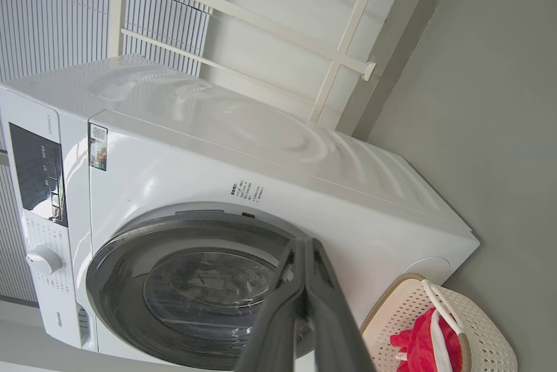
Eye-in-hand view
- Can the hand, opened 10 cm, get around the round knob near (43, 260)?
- Yes
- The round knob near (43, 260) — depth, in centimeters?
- 47.5 cm
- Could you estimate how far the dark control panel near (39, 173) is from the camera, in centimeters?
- 40.7 cm
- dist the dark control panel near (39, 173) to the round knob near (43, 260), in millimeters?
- 173 mm
